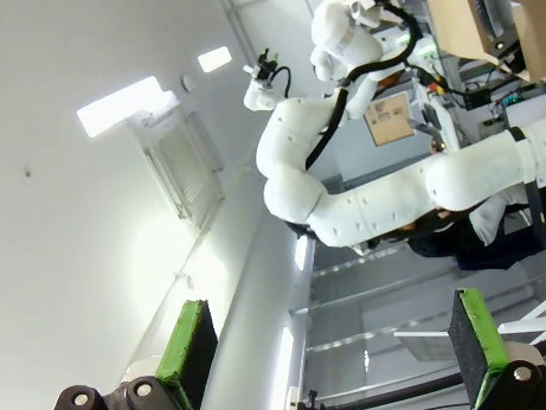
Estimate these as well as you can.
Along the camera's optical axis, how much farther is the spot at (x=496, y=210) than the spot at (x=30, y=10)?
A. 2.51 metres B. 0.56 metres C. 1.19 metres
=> B
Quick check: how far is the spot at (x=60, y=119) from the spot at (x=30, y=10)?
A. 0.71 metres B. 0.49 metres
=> A
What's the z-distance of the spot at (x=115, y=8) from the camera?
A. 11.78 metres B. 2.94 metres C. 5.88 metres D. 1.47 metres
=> B
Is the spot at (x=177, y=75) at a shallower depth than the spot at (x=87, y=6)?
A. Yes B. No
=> B
